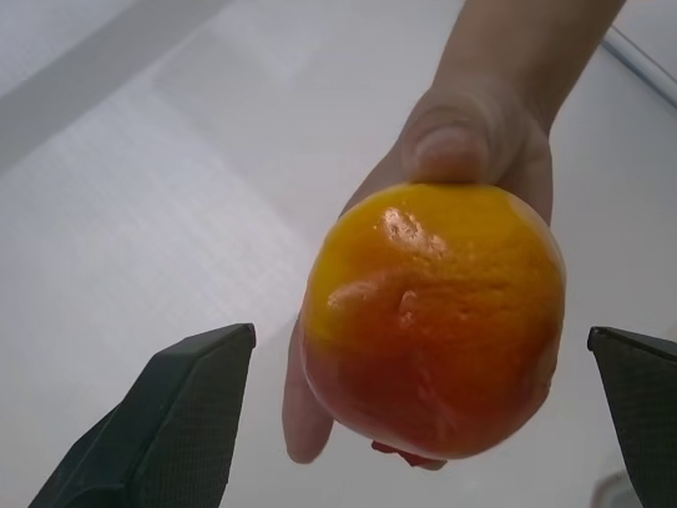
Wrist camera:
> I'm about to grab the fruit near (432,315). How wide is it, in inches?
about 2.2 inches
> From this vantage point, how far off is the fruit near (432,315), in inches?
about 3.7 inches
